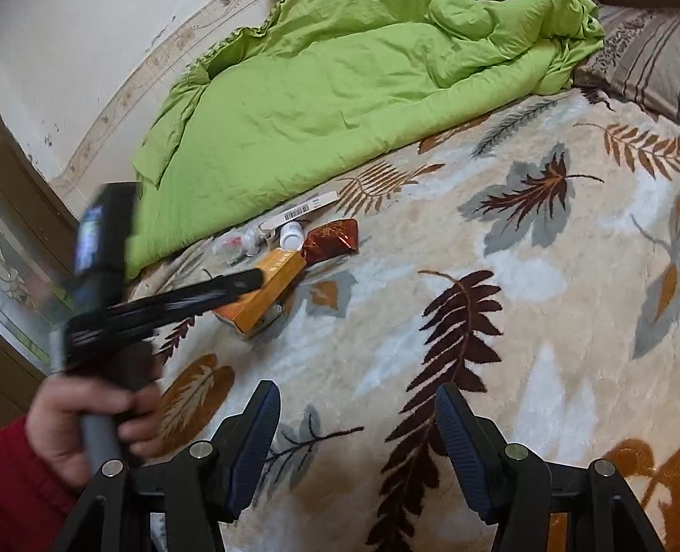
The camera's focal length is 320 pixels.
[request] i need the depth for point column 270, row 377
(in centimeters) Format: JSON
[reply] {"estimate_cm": 25.9}
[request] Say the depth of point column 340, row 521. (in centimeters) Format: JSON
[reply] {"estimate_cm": 14.2}
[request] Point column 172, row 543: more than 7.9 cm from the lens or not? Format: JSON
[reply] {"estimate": false}
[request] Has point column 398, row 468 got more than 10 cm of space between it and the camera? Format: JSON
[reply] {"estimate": true}
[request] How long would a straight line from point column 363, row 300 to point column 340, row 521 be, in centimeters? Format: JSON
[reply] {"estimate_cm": 17.7}
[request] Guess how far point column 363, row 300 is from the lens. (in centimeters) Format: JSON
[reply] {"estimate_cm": 27.4}
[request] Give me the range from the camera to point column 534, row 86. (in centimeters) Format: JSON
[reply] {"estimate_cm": 40.0}
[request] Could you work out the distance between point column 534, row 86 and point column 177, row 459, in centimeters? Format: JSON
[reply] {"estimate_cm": 62.5}
